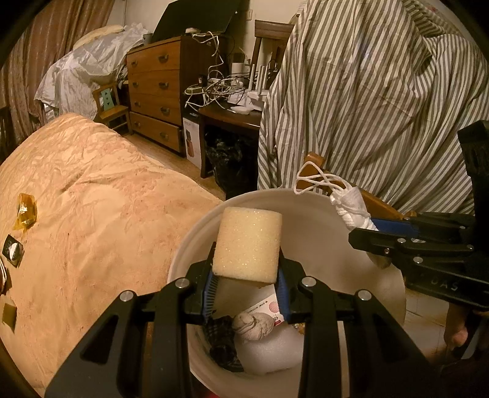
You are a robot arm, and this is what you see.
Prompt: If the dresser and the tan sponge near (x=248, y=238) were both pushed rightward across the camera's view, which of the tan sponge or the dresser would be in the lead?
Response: The tan sponge

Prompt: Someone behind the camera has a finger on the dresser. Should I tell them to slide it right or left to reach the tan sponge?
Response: Right

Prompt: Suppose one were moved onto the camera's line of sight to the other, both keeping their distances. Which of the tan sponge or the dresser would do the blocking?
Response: The tan sponge

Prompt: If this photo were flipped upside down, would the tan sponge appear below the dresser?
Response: No

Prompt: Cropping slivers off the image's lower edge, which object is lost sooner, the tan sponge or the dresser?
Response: The tan sponge

